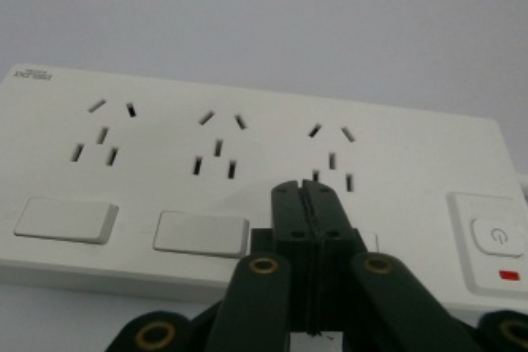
**Question:** With the gripper camera view in mind, would the power button be wider than 4 cm?
A. Yes
B. No
**Answer:** B.

**Question:** If the white power strip were picked up and set down at the power button, which way would it have moved across the image: left or right?
A. right
B. left
**Answer:** A.

**Question:** To reach the power button in this image, which way should the white power strip go vertically?
A. down
B. up
**Answer:** A.

